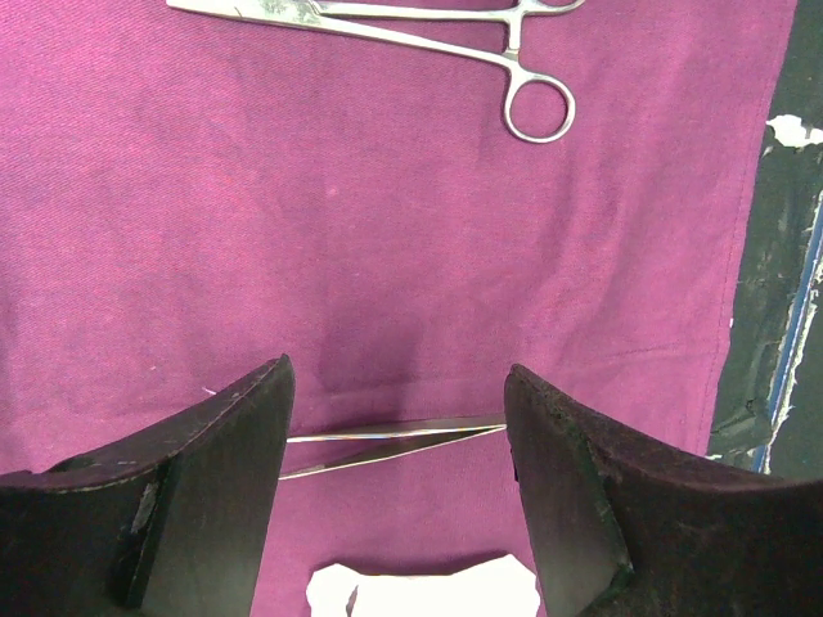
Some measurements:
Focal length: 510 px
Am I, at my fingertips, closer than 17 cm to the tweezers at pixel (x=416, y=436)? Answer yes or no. Yes.
